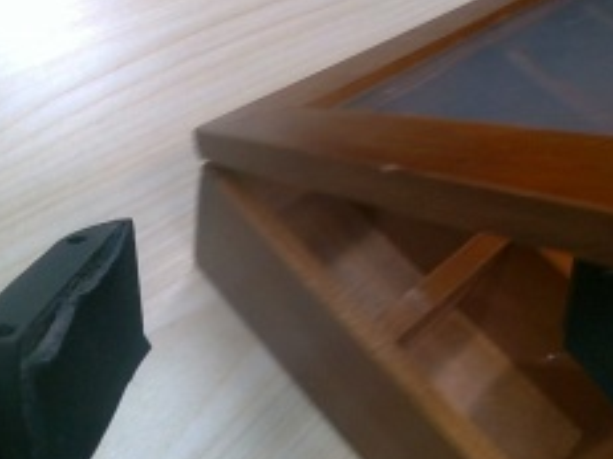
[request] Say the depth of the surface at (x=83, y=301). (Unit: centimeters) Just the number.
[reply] 7.0
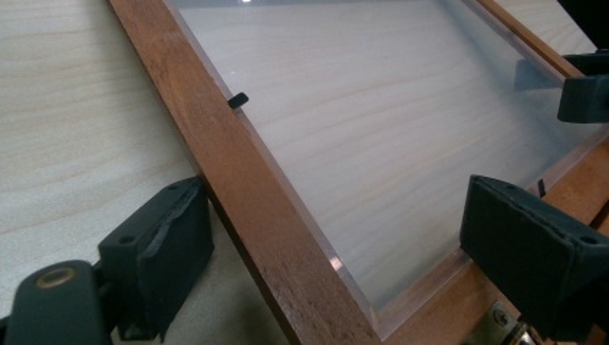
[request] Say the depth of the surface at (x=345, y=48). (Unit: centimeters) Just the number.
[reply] 18.6
